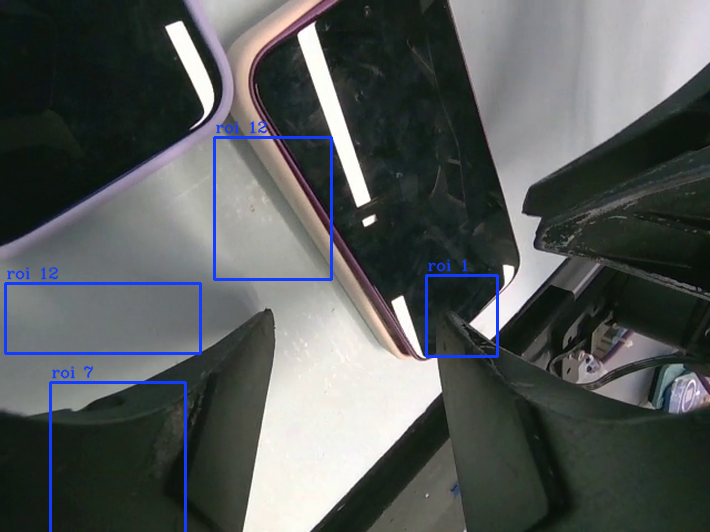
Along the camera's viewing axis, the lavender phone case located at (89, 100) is 9 cm out.
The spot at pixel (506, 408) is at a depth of 8 cm.
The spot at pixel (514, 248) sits 21 cm from the camera.
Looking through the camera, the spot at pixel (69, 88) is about 9 cm away.
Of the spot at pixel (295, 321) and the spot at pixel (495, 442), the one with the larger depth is the spot at pixel (295, 321).
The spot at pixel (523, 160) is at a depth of 23 cm.
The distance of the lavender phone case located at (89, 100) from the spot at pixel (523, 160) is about 20 cm.
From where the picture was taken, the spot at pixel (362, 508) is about 25 cm away.
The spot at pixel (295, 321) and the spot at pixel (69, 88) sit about 10 cm from each other.
